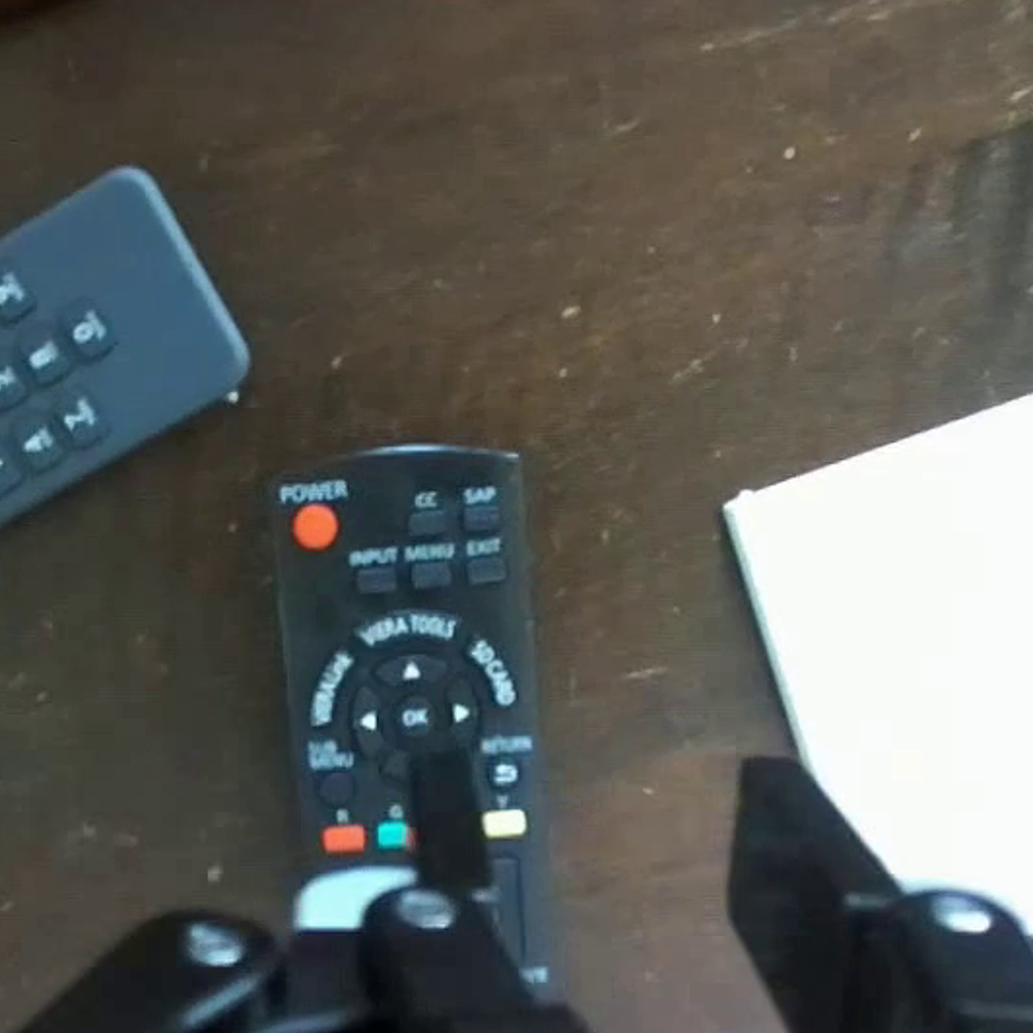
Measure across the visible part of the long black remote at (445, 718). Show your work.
Physical span ≈ 4.9 cm
Opposite edges: (287, 727), (537, 713)
Span in the image = √((537 - 287)² + (727 - 713)²) = 250 px
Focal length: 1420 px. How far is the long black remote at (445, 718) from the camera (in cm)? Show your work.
Distance = focal length × physical span / span in the image = 1420 × 4.9 / 250 = 27.8 cm
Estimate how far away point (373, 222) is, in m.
0.29
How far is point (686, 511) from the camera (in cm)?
29.8
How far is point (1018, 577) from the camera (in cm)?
30.1
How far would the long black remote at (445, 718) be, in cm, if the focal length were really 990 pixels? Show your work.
Distance = focal length × physical span / span in the image = 990 × 4.9 / 250 = 19.4 cm
